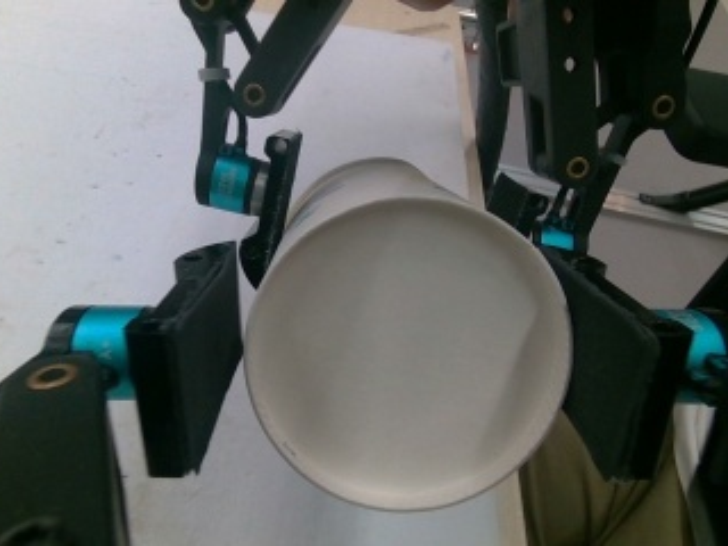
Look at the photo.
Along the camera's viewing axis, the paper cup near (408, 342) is 8 centimeters out.
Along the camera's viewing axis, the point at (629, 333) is 7 centimeters out.
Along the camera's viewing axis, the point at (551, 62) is 11 centimeters out.
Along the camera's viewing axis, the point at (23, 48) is 34 centimeters out.
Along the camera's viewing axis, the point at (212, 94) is 12 centimeters out.
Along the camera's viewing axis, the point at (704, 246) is 113 centimeters out.
